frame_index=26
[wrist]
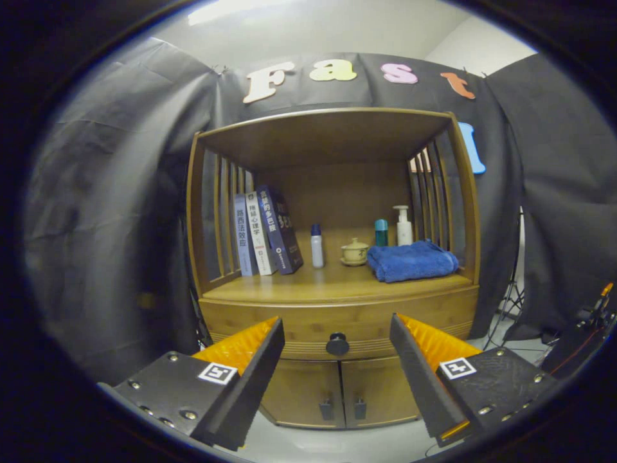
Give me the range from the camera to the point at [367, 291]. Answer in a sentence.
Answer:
The camera is 0.353 m from the point at [367, 291].
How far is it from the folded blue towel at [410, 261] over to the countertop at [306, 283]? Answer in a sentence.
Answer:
I'd say 0.227 m.
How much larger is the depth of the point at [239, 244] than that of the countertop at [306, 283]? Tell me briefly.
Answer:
Approximately 0.113 m.
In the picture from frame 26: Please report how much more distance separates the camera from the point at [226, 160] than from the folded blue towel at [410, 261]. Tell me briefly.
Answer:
0.152 m, approximately.
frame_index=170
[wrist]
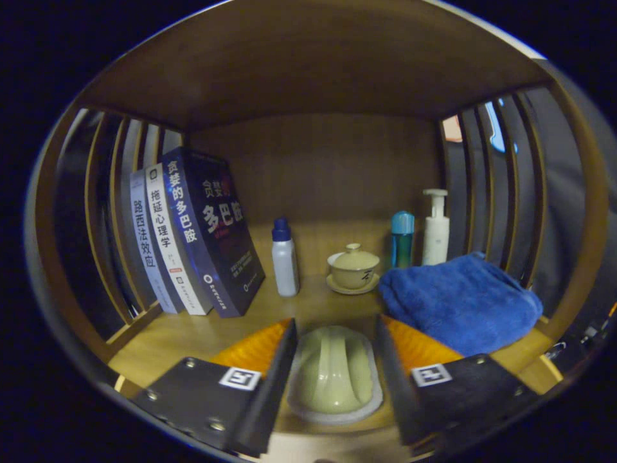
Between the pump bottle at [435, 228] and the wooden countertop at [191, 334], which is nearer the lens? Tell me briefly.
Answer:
The wooden countertop, by the look of it.
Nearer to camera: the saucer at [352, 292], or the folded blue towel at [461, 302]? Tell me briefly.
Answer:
the folded blue towel
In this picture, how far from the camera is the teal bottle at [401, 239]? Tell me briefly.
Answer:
Somewhere near 0.300 m.
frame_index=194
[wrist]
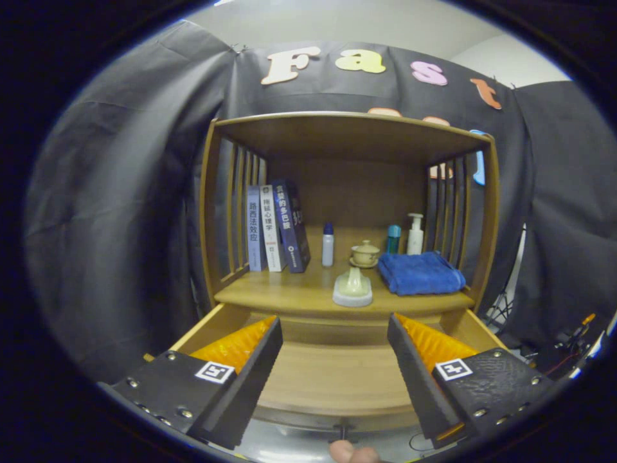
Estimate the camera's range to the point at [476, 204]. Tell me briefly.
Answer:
0.662 m or so.
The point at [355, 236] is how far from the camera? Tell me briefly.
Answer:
0.678 m.
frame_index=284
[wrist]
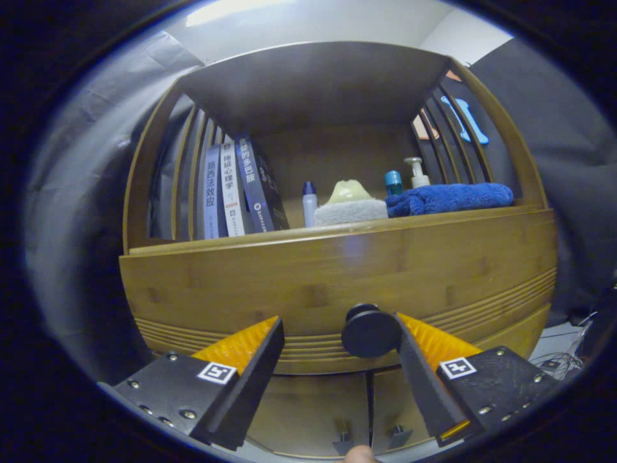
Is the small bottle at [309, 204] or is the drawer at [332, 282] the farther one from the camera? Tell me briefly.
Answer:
The small bottle.
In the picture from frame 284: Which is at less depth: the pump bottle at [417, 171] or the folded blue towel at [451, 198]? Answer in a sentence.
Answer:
The folded blue towel is closer.
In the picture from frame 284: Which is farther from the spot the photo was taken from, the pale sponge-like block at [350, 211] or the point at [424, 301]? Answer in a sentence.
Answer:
The more distant is the pale sponge-like block at [350, 211].
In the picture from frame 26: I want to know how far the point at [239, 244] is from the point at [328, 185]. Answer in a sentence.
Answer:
They're about 0.362 m apart.
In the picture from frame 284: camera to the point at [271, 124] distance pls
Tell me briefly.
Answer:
Roughly 0.523 m.
